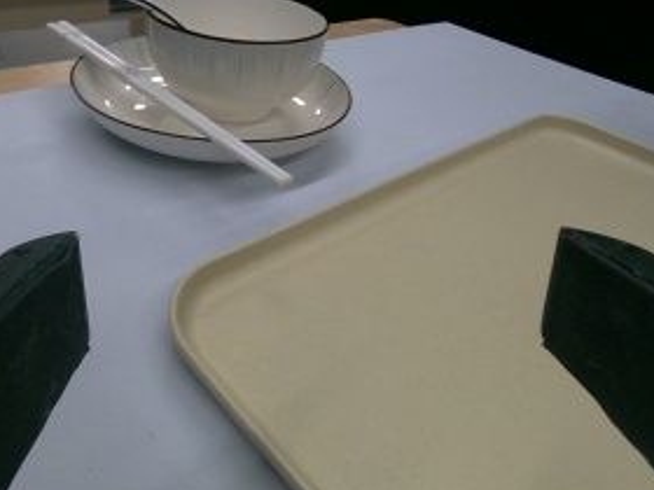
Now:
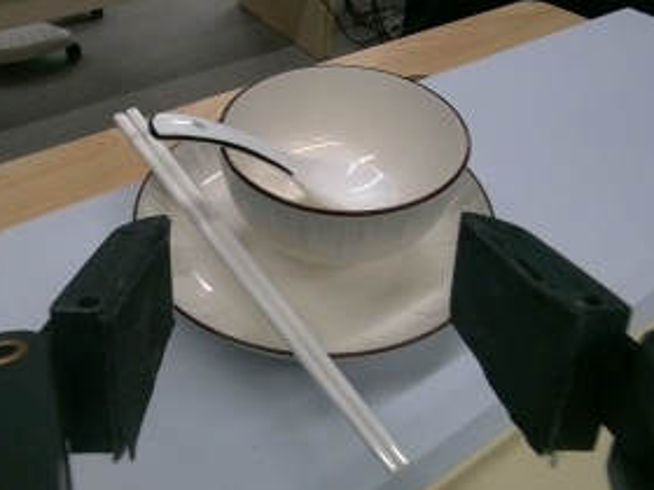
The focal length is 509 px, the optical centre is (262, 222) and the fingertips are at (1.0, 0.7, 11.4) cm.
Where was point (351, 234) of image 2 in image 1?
[247, 63]
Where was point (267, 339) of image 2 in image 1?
[185, 131]
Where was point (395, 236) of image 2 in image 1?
[278, 74]
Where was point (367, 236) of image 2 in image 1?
[258, 67]
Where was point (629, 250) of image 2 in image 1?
[442, 133]
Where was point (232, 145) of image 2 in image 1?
[156, 7]
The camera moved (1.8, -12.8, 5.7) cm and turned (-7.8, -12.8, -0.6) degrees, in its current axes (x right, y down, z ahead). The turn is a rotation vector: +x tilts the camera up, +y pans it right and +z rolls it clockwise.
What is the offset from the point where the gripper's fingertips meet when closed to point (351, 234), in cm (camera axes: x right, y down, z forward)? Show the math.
In image 1: (247, 63)
Lens distortion: small
Without the rotation = (247, 63) rotated by (7.8, 12.8, 0.6) degrees = (367, -21)
Disparity in y = -21 - 234 = -255 px
Pixels from centre = -21 - 222 = -243 px
Depth = (focal length * move down - pixels from centre * move ahead) / disparity = (509 * (-12.8) - (-243) * 5.7) / (-255) = (-6515.2 - (-1385.1)) / (-255) = -5130.1 / (-255) = 20.1 cm
Right of the camera = (x - centre x) * depth / focal length = (351 - 262) * 20.1 / 509 = 3.5 cm
Down from the camera = (y - centre y) * depth / focal length = (234 - 222) * 20.1 / 509 = 0.5 cm
From the fingertips = (right, down, depth) - fingertips = (3.5, 0.5, 20.1) - (1.0, 0.7, 11.4) = (2.5, -0.2, 8.7) cm
Is that point where the fingertips would close? no
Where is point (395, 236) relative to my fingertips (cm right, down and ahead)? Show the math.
In image 1: (278, 74)
Lens distortion: small
Without the rotation = (278, 74) rotated by (7.8, 12.8, 0.6) degrees = (401, -11)
Disparity in y = -11 - 236 = -247 px
Pixels from centre = -11 - 222 = -233 px
Depth = (focal length * move down - pixels from centre * move ahead) / disparity = (509 * (-12.8) - (-233) * 5.7) / (-247) = (-6515.2 - (-1328.1)) / (-247) = -5187.1 / (-247) = 21.0 cm
Right of the camera = (x - centre x) * depth / focal length = (395 - 262) * 21.0 / 509 = 5.5 cm
Down from the camera = (y - centre y) * depth / focal length = (236 - 222) * 21.0 / 509 = 0.6 cm
From the fingertips = (right, down, depth) - fingertips = (5.5, 0.6, 21.0) - (1.0, 0.7, 11.4) = (4.5, -0.1, 9.6) cm
Is that point where the fingertips would close? no
